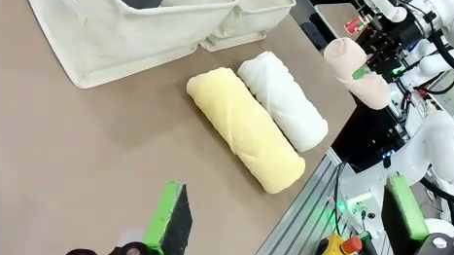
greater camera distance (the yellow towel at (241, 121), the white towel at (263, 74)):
the white towel
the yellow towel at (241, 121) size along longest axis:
21.4 centimetres
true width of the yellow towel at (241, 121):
7.8 centimetres
